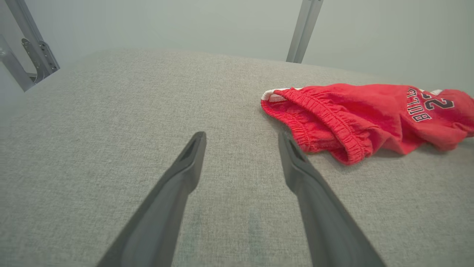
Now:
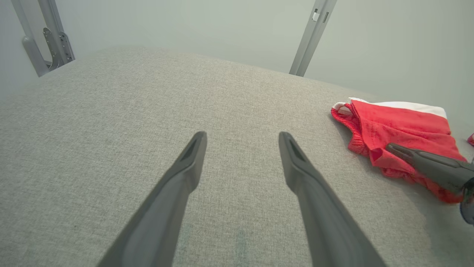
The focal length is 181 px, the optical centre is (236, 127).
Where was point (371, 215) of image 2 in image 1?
[401, 227]
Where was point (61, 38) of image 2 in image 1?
[42, 48]
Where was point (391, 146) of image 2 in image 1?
moved
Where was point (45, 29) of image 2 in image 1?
[23, 40]
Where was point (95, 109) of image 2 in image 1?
[73, 134]
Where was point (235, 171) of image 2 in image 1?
[241, 194]
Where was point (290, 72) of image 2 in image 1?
[287, 58]
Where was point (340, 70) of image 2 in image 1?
[341, 50]
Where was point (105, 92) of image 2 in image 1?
[84, 110]
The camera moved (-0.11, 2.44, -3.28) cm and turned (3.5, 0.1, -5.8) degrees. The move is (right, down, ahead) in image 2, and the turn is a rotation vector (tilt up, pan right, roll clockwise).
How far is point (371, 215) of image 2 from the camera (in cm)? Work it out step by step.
In image 1: (401, 227)
Lens distortion: too large to triangulate
Depth by eye ≈ 18.7 cm
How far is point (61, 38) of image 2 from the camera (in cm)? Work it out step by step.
In image 1: (42, 48)
Lens distortion: too large to triangulate
Depth by eye ≈ 74.4 cm
